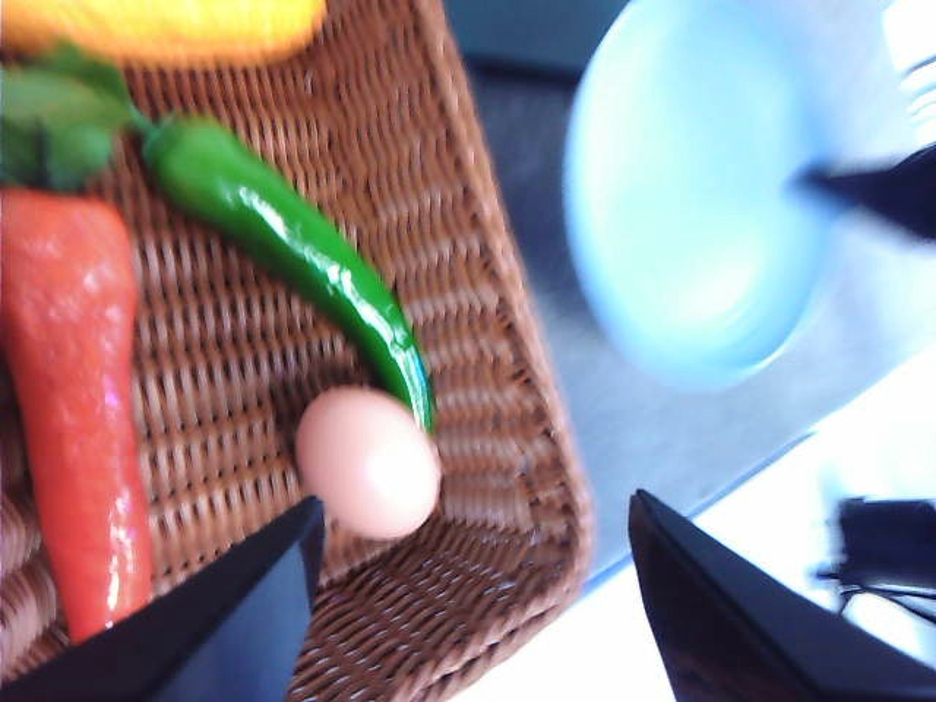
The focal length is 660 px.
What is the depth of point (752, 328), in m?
0.389
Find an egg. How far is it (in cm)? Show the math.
Position in the image: (366, 457)
Edges: (311, 404), (425, 518)
Size in the image = √((425 − 311)² + (518 − 404)²) = 161 px
Physical size ≈ 5.6 cm
Distance from the camera = focal length × physical size ÷ size in the image = 660 × 5.6 ÷ 161 = 23.0 cm
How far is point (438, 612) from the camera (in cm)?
23.6
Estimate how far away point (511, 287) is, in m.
0.254
